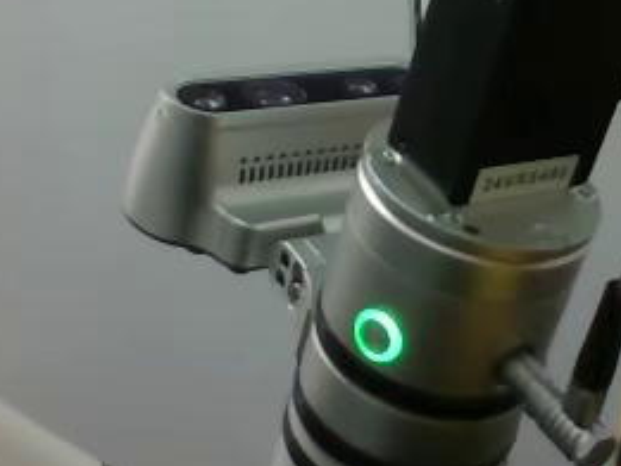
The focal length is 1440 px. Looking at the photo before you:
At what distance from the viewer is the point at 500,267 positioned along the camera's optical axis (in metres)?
0.31

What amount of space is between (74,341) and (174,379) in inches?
1.86

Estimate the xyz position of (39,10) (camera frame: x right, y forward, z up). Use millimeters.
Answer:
(-123, 674, 102)

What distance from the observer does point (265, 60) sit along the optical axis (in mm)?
668

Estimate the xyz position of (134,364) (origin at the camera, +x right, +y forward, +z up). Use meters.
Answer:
(-0.077, 0.670, -0.058)

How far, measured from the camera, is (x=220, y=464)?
66.8 cm

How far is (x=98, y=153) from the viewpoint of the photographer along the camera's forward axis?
2.203ft

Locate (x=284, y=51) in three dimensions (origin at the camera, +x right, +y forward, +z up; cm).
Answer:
(-1.3, 66.9, 8.4)

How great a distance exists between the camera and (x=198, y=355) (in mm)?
669

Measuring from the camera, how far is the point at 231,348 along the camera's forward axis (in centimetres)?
66.8

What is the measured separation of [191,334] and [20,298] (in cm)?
7.7

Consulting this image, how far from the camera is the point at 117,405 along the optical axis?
2.198 feet

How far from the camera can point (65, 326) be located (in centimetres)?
67.1

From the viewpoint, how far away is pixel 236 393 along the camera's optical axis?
0.67m
